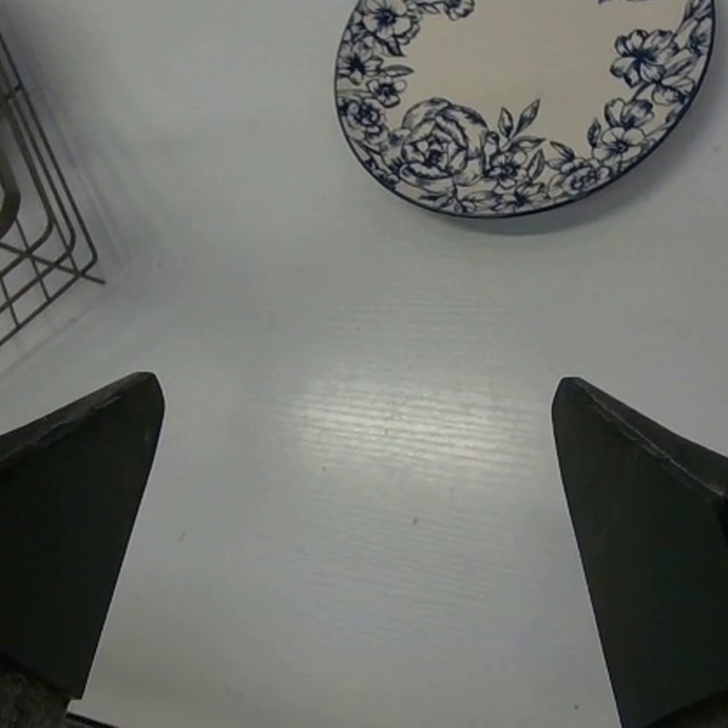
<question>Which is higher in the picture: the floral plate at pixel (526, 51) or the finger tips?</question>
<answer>The floral plate at pixel (526, 51).</answer>
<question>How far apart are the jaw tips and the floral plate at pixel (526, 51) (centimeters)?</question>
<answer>31.9 cm.</answer>
